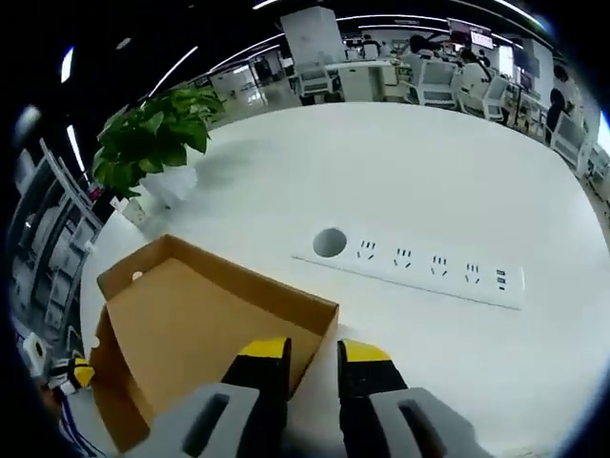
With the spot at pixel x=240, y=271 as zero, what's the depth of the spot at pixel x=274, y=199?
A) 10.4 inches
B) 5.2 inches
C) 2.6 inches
B
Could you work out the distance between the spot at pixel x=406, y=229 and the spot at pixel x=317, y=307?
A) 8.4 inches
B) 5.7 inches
B
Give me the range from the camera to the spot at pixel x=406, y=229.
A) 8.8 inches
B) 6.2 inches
A
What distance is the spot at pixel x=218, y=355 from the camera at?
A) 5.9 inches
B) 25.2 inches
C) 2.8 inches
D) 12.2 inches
A
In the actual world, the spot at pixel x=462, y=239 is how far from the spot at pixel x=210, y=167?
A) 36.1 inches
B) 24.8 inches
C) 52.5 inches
B
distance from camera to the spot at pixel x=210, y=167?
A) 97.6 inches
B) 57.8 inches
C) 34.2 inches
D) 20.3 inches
D
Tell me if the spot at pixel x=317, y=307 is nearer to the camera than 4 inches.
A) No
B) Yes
A
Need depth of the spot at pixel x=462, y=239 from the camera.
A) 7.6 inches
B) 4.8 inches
A
